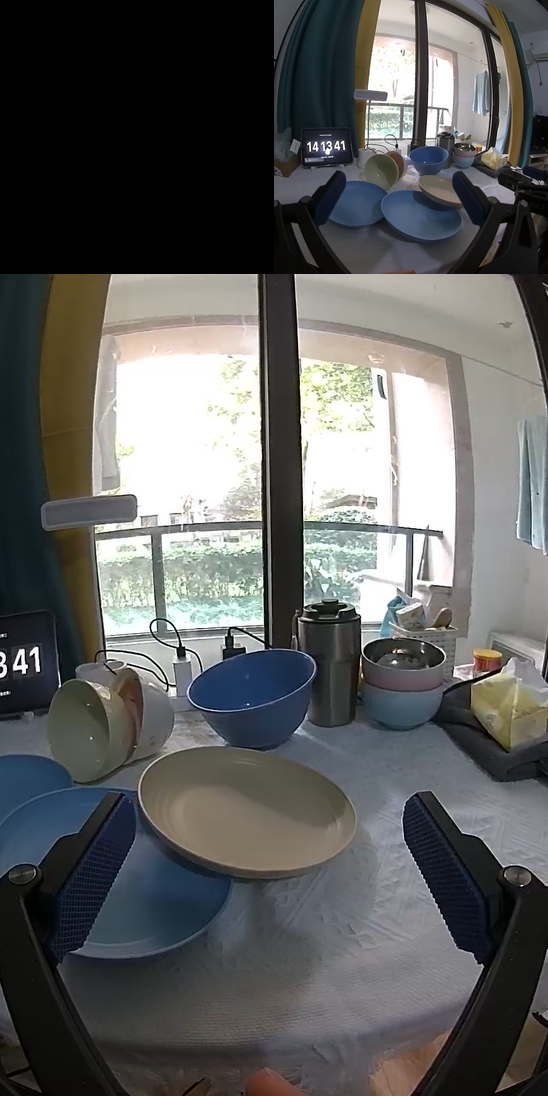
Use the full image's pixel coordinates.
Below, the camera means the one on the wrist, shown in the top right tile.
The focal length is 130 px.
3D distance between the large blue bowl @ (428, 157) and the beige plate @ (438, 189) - 21.8 cm.
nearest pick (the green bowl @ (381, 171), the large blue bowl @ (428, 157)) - The green bowl.
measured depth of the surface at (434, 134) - 261.2 cm.
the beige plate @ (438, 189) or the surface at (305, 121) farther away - The surface at (305, 121).
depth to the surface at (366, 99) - 52.6 cm.
